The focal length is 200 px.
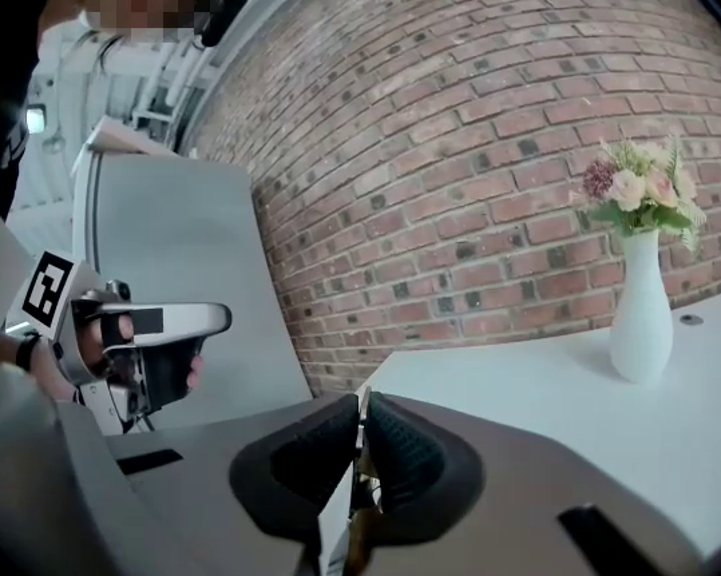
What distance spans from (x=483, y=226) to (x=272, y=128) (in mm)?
843

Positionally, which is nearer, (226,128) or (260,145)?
(260,145)

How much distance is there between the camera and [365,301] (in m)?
0.59

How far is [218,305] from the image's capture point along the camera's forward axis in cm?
15.3

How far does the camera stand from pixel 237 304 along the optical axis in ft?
1.87

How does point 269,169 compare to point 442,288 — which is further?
point 269,169

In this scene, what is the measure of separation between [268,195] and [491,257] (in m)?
0.79

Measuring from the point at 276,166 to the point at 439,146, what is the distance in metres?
0.59

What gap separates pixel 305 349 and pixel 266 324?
0.724 ft

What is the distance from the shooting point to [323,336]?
0.72 m

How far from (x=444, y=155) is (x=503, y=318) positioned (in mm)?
398

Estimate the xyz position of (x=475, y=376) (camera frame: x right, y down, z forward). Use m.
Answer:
(0.223, 0.171, 0.344)

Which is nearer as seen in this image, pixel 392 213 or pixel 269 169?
pixel 392 213

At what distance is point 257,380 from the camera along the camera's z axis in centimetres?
56.7

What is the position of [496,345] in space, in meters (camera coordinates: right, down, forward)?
(0.321, 0.135, 0.414)

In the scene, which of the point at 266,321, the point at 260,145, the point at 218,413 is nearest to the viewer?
the point at 218,413

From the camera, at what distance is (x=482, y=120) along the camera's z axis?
0.34 metres

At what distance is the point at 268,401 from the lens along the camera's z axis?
1.889 ft

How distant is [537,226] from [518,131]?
0.696 ft

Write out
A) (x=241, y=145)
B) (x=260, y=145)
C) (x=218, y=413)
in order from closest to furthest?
1. (x=218, y=413)
2. (x=260, y=145)
3. (x=241, y=145)

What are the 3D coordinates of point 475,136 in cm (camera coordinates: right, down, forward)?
(25.4, -33.7, 35.3)

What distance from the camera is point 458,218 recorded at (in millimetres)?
417

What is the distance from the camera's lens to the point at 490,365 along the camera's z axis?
35.7 cm
